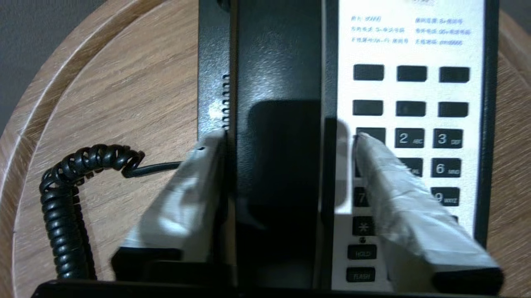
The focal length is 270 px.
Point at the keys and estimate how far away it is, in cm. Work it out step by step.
Pixel: (410, 138)
Endpoints: (395, 138), (424, 138)
Size in the image = 424 - 395 = 29 px
Actual size ~ 1.5 cm
Depth = focal length * actual size / size in the image = 270 * 1.5 / 29 = 14.0 cm
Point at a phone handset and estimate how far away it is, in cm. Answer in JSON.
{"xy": [278, 82], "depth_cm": 8.6}
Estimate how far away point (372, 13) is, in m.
0.13
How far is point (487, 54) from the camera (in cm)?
13.1
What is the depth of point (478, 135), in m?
0.13
